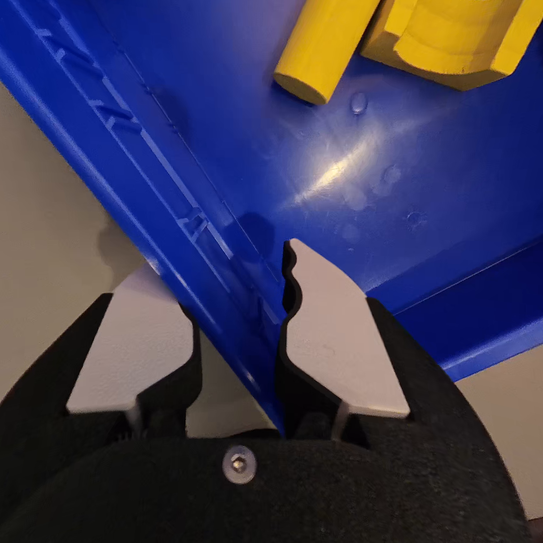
how much further is point (52,164) than point (87,165) from the cam
1) 8.6 cm
2) 18.6 cm
1) 8.6 cm

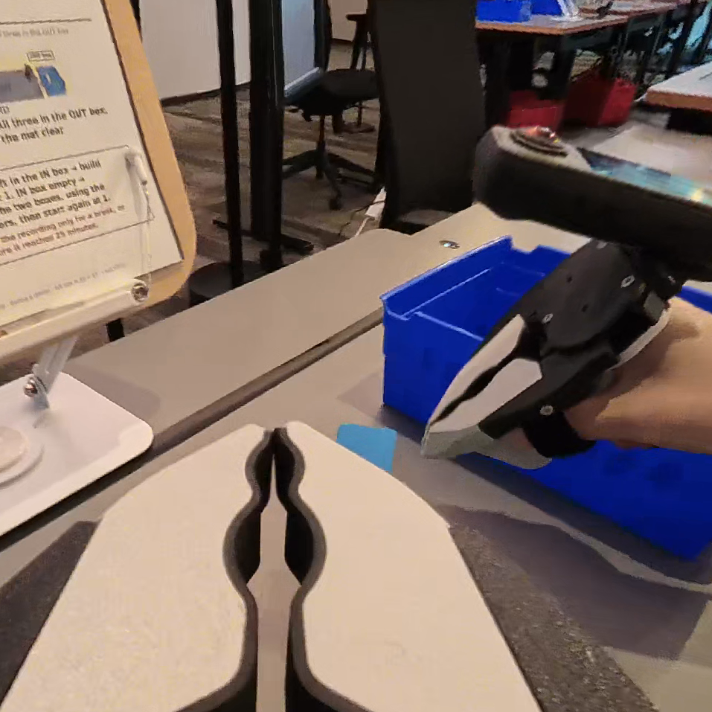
how much further is point (460,86) than point (609,221) from the cam
1) 133.8 cm
2) 267.3 cm
1) 133.8 cm

